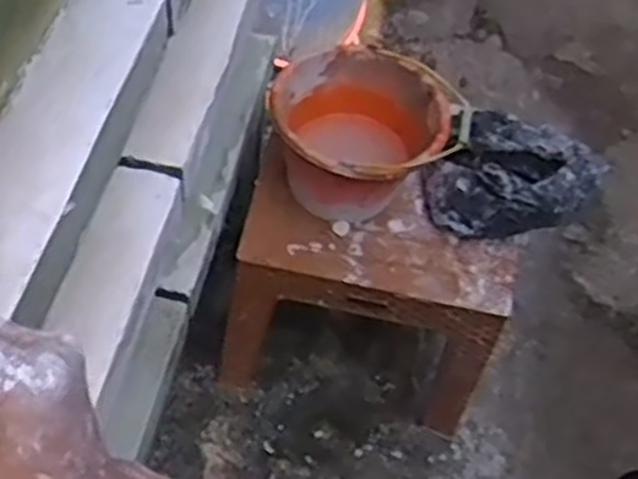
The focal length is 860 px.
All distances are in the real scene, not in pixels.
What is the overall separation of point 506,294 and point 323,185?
34.4 cm

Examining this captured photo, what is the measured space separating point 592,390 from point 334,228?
71.4 centimetres

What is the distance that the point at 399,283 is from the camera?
139.4cm

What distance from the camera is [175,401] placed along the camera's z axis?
168.8 cm

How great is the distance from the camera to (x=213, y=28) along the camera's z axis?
4.259ft

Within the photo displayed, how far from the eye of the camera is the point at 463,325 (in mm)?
1416

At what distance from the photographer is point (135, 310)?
95.4cm

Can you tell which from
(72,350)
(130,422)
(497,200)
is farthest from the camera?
(497,200)

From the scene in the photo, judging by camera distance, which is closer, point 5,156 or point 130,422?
point 5,156

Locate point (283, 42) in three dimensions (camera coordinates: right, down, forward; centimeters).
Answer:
(-8.7, -48.0, 208.3)

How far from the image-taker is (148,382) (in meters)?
1.19

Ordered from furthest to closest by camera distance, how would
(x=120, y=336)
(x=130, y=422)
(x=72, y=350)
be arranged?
1. (x=130, y=422)
2. (x=120, y=336)
3. (x=72, y=350)

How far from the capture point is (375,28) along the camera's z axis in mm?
2551

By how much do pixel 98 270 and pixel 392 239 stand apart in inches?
24.77

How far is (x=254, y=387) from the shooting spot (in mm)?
1762

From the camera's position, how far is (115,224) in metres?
0.99

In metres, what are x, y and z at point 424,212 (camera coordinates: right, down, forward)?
(0.180, -0.046, 1.488)

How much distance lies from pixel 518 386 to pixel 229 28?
0.97m

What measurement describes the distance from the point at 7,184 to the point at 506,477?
1.31 m

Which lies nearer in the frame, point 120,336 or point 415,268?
point 120,336

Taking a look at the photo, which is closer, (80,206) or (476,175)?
(80,206)

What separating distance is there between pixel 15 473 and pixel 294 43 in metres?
1.85

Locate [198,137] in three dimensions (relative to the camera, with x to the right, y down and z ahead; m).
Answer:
(-0.159, -0.135, 1.124)
